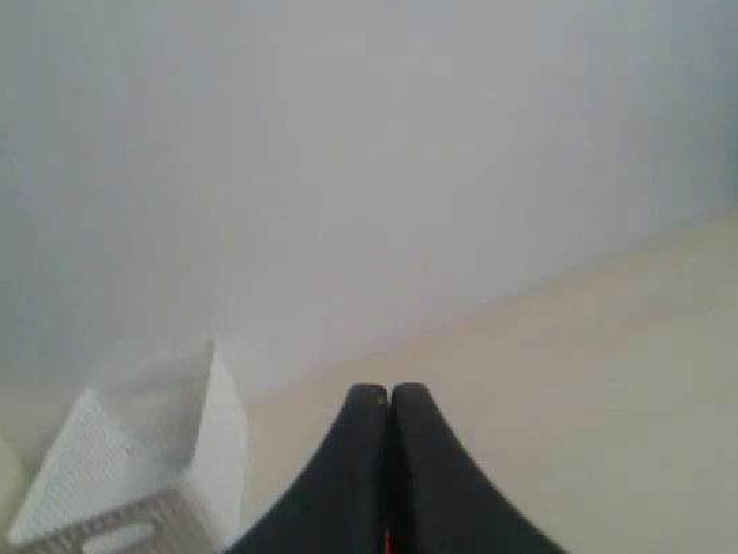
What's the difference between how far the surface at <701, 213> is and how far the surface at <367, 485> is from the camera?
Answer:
60.9 cm
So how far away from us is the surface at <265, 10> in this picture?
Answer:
54.9 cm
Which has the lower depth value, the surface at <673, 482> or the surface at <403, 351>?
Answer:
the surface at <673, 482>
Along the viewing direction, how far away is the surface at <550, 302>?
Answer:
67.1 cm
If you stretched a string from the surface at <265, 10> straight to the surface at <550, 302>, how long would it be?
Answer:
38.2 cm
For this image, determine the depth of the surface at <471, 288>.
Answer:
69.3 cm
